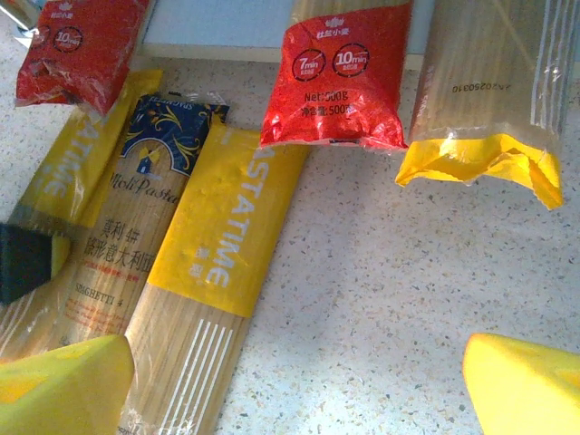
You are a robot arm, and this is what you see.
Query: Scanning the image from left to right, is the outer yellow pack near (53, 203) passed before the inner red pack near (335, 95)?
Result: yes
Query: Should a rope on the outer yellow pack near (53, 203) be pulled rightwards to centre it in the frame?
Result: yes
